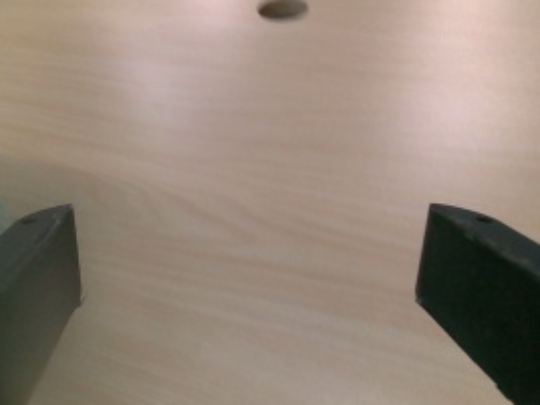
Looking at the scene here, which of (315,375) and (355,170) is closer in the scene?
(315,375)

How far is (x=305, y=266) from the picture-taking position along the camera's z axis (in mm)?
245

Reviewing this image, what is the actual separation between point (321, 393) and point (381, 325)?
46 mm

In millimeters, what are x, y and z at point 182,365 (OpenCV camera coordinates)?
(-43, 79, 209)

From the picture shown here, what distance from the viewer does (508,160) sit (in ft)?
0.969

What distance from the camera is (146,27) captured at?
0.428 metres

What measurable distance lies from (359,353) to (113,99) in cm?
26.8

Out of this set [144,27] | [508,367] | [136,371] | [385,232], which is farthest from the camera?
[144,27]

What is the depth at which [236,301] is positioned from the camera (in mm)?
232

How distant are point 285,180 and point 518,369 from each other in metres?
0.215

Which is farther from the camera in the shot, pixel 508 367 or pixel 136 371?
pixel 136 371

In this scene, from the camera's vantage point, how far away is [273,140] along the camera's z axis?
31.2 cm

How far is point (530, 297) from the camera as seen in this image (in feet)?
0.249

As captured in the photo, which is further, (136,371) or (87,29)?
(87,29)

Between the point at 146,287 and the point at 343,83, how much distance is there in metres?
0.220

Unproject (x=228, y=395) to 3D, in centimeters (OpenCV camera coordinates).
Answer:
(-1.9, 8.9, 20.1)

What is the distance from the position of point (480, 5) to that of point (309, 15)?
0.153 metres

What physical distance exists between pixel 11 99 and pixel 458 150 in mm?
355

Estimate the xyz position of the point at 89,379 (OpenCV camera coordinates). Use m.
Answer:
(-0.088, 0.087, 0.204)

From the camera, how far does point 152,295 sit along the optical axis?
234 mm

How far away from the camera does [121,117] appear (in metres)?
0.333

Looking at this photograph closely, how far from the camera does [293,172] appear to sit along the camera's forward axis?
0.956 feet

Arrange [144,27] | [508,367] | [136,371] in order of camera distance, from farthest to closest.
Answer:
[144,27] → [136,371] → [508,367]
